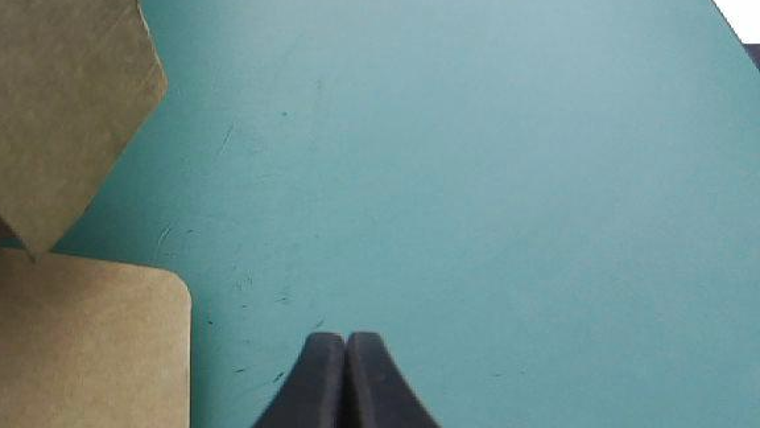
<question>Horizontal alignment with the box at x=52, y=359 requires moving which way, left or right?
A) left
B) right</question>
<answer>A) left</answer>
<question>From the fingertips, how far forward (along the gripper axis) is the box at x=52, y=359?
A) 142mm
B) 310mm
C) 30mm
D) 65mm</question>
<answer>A) 142mm</answer>
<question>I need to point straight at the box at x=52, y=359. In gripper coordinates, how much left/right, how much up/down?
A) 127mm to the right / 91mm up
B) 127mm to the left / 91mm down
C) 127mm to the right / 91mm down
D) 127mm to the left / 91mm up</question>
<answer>B) 127mm to the left / 91mm down</answer>
